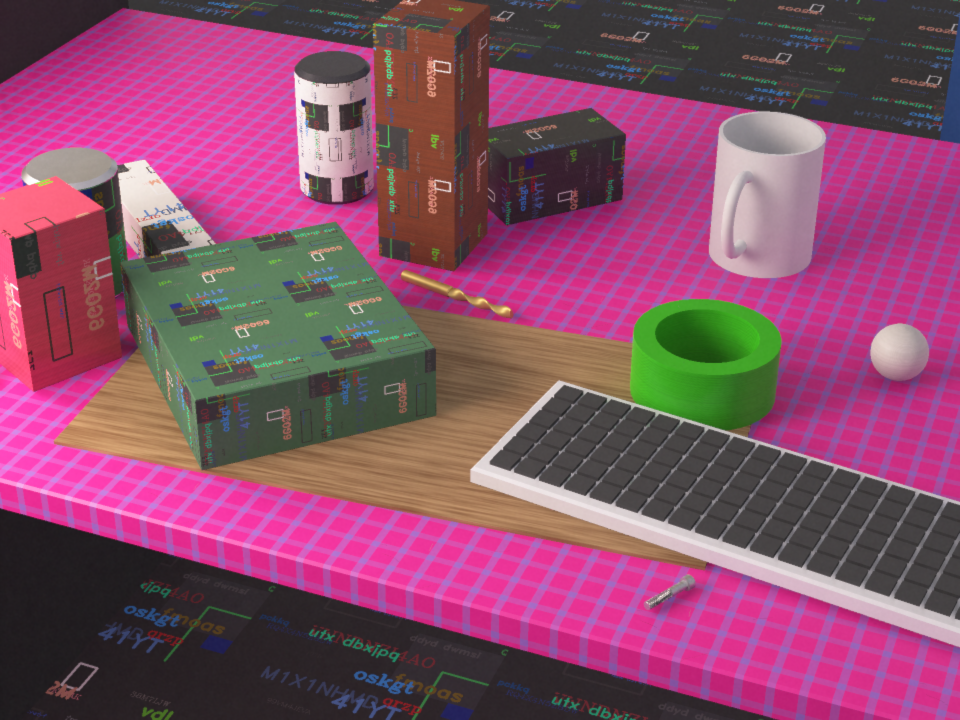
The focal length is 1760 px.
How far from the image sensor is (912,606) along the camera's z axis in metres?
1.079

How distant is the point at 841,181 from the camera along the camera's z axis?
1.616 metres

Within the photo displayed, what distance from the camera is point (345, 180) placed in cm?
155.4

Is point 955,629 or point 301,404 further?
point 301,404

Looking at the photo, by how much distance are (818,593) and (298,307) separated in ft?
1.430

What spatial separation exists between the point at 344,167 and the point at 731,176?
34.4 centimetres

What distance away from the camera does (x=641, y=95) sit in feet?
5.840

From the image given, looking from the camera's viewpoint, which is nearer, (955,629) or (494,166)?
(955,629)

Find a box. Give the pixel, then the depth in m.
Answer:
[432,130], 1.406 m

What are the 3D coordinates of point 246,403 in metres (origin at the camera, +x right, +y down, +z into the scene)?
(-0.160, 0.030, 1.205)

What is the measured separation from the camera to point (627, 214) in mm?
1557

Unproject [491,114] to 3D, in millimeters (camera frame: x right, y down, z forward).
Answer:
(11, -242, 1738)

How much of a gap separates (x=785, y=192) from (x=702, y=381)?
0.818 ft

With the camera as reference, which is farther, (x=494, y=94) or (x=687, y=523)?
(x=494, y=94)

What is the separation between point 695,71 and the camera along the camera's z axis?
3776 mm

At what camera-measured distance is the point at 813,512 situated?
115.7 cm

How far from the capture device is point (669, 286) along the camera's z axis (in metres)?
1.448

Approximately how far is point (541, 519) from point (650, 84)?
2650 mm
